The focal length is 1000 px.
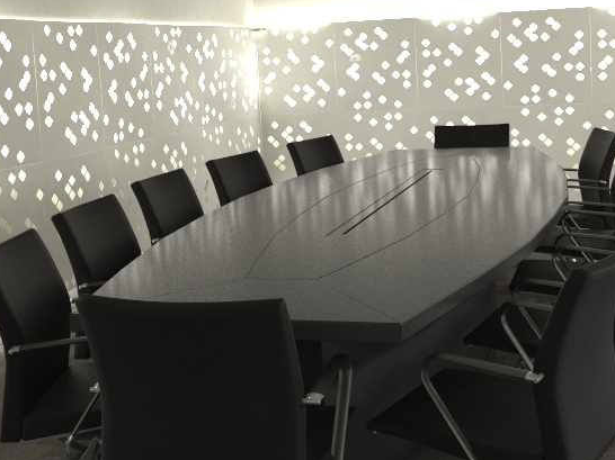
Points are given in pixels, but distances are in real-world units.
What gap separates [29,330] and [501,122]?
16.2 ft

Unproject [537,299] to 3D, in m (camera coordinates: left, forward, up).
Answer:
(-1.07, 4.67, -0.32)

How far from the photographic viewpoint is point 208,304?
1.82 m

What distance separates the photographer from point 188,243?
2934 millimetres

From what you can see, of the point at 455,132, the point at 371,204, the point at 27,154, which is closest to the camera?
the point at 371,204

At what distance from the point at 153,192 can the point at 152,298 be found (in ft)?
5.04

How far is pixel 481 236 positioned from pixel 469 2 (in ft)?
14.8

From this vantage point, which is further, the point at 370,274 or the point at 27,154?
the point at 27,154

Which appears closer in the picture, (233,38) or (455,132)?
(455,132)

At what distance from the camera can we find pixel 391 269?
2.45 meters

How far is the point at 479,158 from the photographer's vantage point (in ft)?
15.5

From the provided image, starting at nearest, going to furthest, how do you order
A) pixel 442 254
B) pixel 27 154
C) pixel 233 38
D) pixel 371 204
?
1. pixel 442 254
2. pixel 371 204
3. pixel 27 154
4. pixel 233 38

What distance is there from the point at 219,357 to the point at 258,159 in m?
2.83

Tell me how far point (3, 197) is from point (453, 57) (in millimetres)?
3627

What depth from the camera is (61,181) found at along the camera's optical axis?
474 cm

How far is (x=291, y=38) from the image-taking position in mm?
7370

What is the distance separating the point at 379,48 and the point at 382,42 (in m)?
0.05

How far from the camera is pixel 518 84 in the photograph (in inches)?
268

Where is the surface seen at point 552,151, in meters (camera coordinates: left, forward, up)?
(-1.68, 6.83, 0.54)

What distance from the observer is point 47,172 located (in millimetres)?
4643

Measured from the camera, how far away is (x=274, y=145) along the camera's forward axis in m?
7.56

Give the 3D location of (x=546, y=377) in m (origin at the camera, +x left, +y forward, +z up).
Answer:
(-0.47, 1.97, -0.29)

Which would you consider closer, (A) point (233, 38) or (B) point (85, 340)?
(B) point (85, 340)
